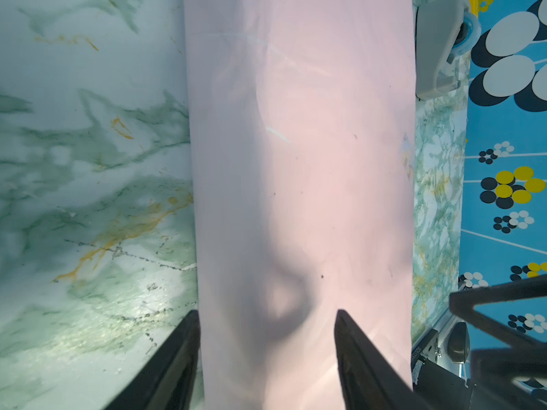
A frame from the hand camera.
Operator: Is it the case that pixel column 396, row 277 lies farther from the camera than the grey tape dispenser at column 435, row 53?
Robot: Nope.
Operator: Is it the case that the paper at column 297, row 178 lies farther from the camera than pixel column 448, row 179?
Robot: Nope.
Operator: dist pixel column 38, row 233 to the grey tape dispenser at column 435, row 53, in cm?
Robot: Approx. 44.5 centimetres.
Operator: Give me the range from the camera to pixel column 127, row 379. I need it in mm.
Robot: Approx. 133 millimetres.
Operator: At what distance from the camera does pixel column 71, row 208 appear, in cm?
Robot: Approx. 10.8 centimetres.
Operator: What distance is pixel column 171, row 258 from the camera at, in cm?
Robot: Approx. 14.2 centimetres.
